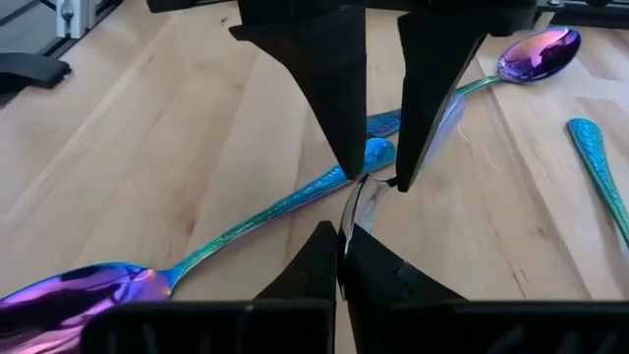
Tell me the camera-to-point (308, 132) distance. around 201mm
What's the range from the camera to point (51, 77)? around 215mm
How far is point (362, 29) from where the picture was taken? around 127mm
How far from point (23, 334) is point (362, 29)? around 161mm
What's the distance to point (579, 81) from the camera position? around 256mm
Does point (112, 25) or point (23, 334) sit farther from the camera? point (112, 25)
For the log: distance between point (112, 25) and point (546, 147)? around 353mm
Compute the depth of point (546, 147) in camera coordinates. around 205mm
